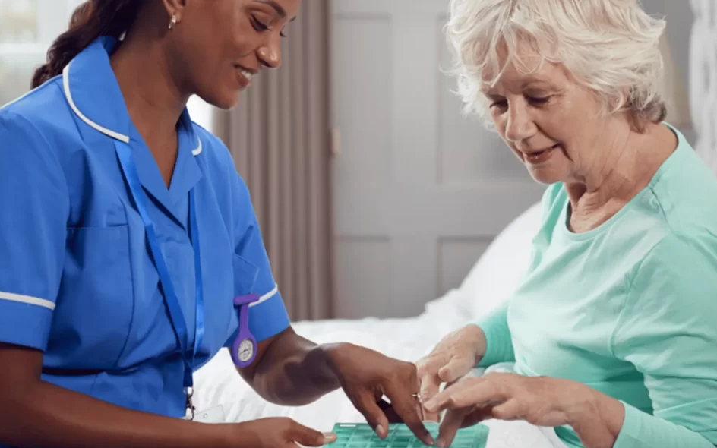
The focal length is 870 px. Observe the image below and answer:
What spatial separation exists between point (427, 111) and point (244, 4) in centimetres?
209

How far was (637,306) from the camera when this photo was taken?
1.18 metres

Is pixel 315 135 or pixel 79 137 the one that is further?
pixel 315 135

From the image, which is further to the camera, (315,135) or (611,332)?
(315,135)

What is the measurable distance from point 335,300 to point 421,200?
0.49 meters

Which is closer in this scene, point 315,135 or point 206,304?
point 206,304

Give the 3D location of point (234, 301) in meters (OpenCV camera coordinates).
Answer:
(-0.19, 0.12, 1.32)

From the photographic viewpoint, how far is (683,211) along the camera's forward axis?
3.88ft

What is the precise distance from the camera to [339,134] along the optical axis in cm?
320

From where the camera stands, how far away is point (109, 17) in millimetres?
1215

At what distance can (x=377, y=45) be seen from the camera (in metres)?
3.17

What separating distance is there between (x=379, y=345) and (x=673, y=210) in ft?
2.63

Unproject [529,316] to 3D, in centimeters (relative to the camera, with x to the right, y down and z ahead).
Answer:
(28, 15, 142)

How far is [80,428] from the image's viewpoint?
3.22ft

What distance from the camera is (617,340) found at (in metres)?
1.19

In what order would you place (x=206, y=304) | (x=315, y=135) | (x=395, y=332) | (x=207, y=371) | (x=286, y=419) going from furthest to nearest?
(x=315, y=135), (x=395, y=332), (x=207, y=371), (x=206, y=304), (x=286, y=419)

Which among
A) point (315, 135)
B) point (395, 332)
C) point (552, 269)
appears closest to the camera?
point (552, 269)

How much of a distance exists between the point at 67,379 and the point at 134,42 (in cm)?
46

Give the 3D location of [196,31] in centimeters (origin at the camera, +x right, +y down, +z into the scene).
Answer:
(-21, -25, 114)

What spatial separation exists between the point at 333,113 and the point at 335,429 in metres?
2.15

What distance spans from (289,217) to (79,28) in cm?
192

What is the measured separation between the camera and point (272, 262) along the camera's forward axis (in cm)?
314

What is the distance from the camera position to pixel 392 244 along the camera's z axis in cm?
323
